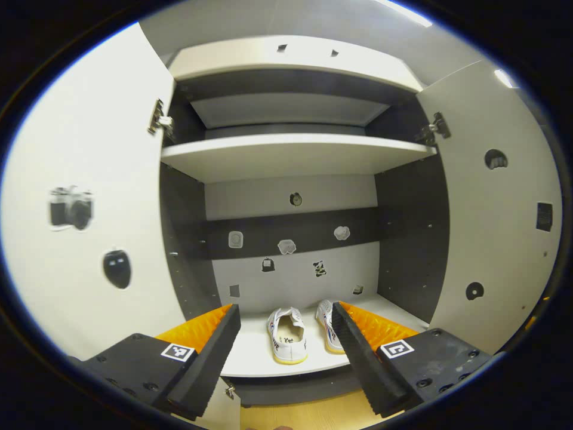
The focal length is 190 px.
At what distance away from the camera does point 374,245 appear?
1.723 ft

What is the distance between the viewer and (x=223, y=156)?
28.5 cm

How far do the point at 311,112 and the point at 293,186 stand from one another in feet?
0.78

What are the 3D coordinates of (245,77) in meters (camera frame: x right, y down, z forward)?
(-0.070, -0.272, 0.245)

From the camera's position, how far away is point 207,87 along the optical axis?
0.25 metres

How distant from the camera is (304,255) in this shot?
507 millimetres

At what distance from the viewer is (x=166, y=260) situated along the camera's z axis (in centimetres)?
20.7

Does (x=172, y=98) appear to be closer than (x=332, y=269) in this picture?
Yes

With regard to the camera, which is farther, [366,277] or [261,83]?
[366,277]

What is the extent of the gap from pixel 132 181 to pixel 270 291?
1.512ft

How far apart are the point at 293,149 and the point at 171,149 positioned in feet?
0.63

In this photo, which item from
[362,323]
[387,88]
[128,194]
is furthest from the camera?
[387,88]

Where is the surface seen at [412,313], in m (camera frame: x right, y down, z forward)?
(0.323, 0.283, 0.346)

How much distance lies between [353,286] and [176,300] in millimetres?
483

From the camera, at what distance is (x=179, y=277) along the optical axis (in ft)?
0.84

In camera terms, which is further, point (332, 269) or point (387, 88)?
point (332, 269)

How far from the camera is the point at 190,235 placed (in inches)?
13.49

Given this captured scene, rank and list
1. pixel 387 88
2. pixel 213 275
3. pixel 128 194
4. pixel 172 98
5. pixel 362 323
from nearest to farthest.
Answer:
1. pixel 362 323
2. pixel 128 194
3. pixel 172 98
4. pixel 387 88
5. pixel 213 275

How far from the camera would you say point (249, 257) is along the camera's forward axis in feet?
1.61

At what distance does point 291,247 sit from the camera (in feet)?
1.65

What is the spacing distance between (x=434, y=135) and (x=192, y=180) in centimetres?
52.1

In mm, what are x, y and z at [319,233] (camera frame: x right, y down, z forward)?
(90, 58, 512)

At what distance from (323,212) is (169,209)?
0.38 metres
